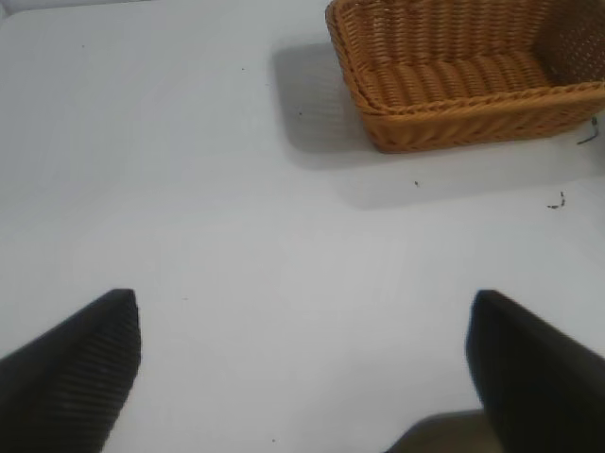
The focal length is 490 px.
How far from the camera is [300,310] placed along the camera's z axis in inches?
14.06

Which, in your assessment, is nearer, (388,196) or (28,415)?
(28,415)

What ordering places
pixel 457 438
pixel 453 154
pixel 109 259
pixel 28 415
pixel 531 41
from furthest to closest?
pixel 531 41, pixel 453 154, pixel 109 259, pixel 457 438, pixel 28 415

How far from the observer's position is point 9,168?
0.444m

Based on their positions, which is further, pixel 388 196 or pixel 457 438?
pixel 388 196

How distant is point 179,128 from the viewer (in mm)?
471

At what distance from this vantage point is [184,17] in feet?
1.896

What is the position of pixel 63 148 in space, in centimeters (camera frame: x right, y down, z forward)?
(-22.7, -6.1, 45.6)

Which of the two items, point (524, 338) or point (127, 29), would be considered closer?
point (524, 338)

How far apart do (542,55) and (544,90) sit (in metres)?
0.164

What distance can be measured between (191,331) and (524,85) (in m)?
0.398

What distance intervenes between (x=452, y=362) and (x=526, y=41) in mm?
368

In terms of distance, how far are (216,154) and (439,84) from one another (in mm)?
234

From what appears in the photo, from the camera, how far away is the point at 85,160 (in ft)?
1.468

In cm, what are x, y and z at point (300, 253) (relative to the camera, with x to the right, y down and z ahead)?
(-0.7, 3.1, 38.6)

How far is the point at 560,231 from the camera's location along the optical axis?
39.7 cm

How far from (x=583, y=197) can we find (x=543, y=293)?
109 millimetres

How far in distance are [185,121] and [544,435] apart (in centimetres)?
43.9

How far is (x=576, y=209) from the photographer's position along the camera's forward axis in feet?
1.348

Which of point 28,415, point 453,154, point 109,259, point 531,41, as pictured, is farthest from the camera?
point 531,41

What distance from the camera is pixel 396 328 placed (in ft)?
1.141

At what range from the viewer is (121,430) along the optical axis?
311 millimetres

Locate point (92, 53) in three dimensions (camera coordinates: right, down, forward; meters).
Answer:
(-0.237, -0.177, 0.540)
